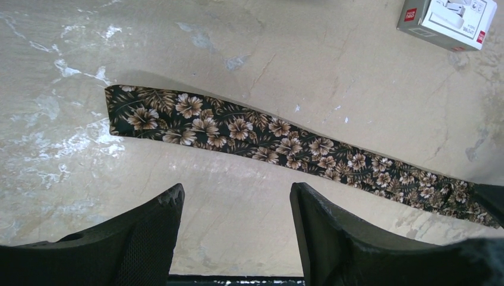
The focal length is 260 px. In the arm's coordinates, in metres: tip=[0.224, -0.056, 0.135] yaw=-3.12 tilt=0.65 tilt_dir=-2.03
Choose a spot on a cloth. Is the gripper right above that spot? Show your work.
Cloth: at (172, 116)
Going straight down, the gripper lands at: (208, 141)
Gap right in the picture: about -0.031 m
Gap up in the picture: about 0.028 m
Picture right, in the arm's axes = (cos(yaw), sin(yaw)) = (cos(-3.12), sin(-3.12)) = (-1.000, -0.022)
Picture up, in the arm's axes = (-sin(yaw), cos(yaw)) = (0.022, -1.000)
Move = gap right * picture right + gap up * picture up = -0.031 * (-1.000, -0.022) + 0.028 * (0.022, -1.000) = (0.032, -0.027) m
Goal = tip + move = (0.224, -0.056) + (0.032, -0.027) = (0.256, -0.083) m
Distance to move = sqrt(0.032^2 + (-0.027)^2) = 0.042 m
Lined up (within 0.02 m)? 0.042 >= 0.02, so no
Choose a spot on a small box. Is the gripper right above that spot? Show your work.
Small box: at (450, 23)
Going straight down, the gripper lands at: (208, 141)
Gap right in the picture: about 0.271 m
Gap up in the picture: about 0.121 m
Picture right, in the arm's axes = (cos(yaw), sin(yaw)) = (cos(-3.12), sin(-3.12)) = (-1.000, -0.022)
Picture up, in the arm's axes = (-sin(yaw), cos(yaw)) = (0.022, -1.000)
Move = gap right * picture right + gap up * picture up = 0.271 * (-1.000, -0.022) + 0.121 * (0.022, -1.000) = (-0.268, -0.127) m
Goal = tip + move = (0.224, -0.056) + (-0.268, -0.127) = (-0.044, -0.183) m
Distance to move = sqrt((-0.268)^2 + (-0.127)^2) = 0.297 m
Lined up (within 0.02 m)? 0.297 >= 0.02, so no
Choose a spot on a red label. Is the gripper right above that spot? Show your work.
Red label: at (412, 12)
Going straight down, the gripper lands at: (208, 141)
Gap right in the picture: about 0.232 m
Gap up in the picture: about 0.134 m
Picture right, in the arm's axes = (cos(yaw), sin(yaw)) = (cos(-3.12), sin(-3.12)) = (-1.000, -0.022)
Picture up, in the arm's axes = (-sin(yaw), cos(yaw)) = (0.022, -1.000)
Move = gap right * picture right + gap up * picture up = 0.232 * (-1.000, -0.022) + 0.134 * (0.022, -1.000) = (-0.229, -0.139) m
Goal = tip + move = (0.224, -0.056) + (-0.229, -0.139) = (-0.005, -0.195) m
Distance to move = sqrt((-0.229)^2 + (-0.139)^2) = 0.268 m
Lined up (within 0.02 m)? 0.268 >= 0.02, so no
